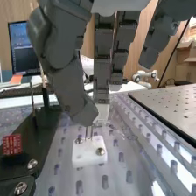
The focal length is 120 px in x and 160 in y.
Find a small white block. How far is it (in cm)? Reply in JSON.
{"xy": [88, 154], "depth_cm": 13.5}
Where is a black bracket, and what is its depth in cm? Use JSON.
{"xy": [41, 133], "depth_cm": 18.5}
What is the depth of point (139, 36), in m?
2.522
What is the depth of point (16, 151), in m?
0.137
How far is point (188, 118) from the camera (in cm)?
20.6
